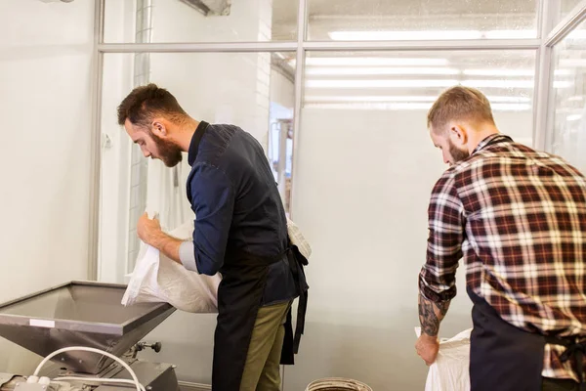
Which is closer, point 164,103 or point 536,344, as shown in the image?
point 536,344

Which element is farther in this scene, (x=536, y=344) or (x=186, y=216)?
(x=186, y=216)

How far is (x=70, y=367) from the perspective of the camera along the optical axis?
1608 mm

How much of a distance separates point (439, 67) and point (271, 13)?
86cm

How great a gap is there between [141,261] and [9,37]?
1152 mm

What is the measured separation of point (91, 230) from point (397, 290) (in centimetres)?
162

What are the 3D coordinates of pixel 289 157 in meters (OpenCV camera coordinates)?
(-0.02, -0.19, 2.45)

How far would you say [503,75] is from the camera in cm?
224

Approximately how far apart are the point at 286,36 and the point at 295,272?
1.25m

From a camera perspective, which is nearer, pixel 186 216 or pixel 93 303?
pixel 93 303

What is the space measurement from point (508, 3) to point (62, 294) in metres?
2.28

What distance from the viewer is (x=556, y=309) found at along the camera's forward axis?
1.06m

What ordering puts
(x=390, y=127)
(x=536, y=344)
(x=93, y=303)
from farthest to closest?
1. (x=390, y=127)
2. (x=93, y=303)
3. (x=536, y=344)

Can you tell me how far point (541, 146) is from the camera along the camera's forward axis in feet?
7.22

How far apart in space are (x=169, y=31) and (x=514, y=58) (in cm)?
168

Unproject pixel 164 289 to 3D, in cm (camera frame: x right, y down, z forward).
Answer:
(-43, 31, 165)

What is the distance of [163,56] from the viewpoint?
8.44ft

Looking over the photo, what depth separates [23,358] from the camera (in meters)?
2.17

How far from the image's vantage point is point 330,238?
2.42 m

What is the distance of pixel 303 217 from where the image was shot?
2.44 meters

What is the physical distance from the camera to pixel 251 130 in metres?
2.48

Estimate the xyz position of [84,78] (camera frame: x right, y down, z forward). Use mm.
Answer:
(-1067, -597, 2533)

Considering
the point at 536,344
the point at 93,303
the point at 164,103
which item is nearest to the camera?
the point at 536,344
